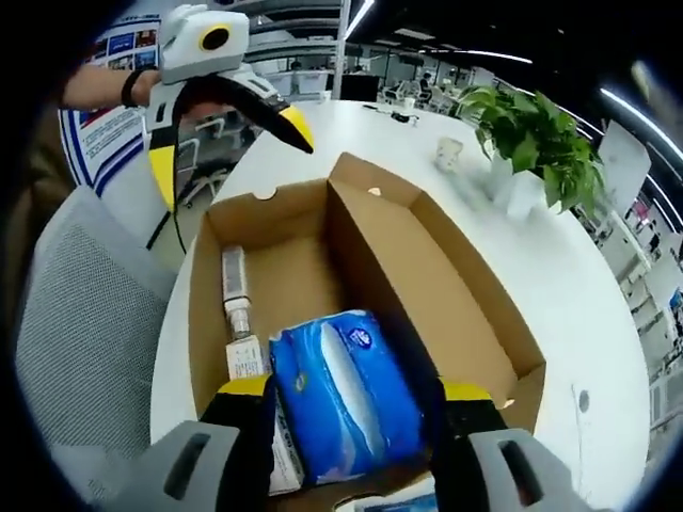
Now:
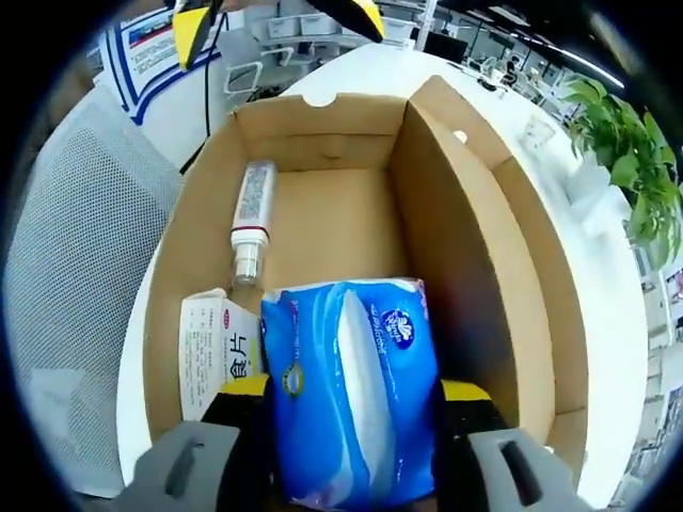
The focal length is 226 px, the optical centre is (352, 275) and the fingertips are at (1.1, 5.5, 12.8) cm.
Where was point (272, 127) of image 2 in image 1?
[235, 220]
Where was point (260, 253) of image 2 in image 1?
[248, 314]
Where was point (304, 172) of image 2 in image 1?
[264, 248]
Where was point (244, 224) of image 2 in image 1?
[232, 296]
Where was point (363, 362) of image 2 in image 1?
[342, 361]
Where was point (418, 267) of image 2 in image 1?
[364, 299]
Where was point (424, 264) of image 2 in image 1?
[366, 296]
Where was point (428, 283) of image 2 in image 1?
[373, 308]
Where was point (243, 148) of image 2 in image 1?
[217, 239]
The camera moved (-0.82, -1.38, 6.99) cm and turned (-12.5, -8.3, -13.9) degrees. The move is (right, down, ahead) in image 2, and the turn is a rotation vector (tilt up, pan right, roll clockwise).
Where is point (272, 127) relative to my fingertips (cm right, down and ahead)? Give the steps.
Match in image 1: (235, 220)
Lens distortion: too large to triangulate
Depth: about 15.8 cm
Right of the camera: about -7.0 cm
Down from the camera: about -13.0 cm
Offset = (right, down, depth) - fingertips = (-7.0, -13.0, 15.8) - (1.1, 5.5, 12.8) = (-8.1, -18.5, 3.0) cm
Would closing now pinch that exact spot? no
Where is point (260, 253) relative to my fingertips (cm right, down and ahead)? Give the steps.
Match in image 1: (248, 314)
Lens distortion: too large to triangulate
Depth: about 15.9 cm
Right of the camera: about -6.9 cm
Down from the camera: about -1.6 cm
Offset = (right, down, depth) - fingertips = (-6.9, -1.6, 15.9) - (1.1, 5.5, 12.8) = (-8.0, -7.1, 3.1) cm
Would closing now pinch that exact spot? no
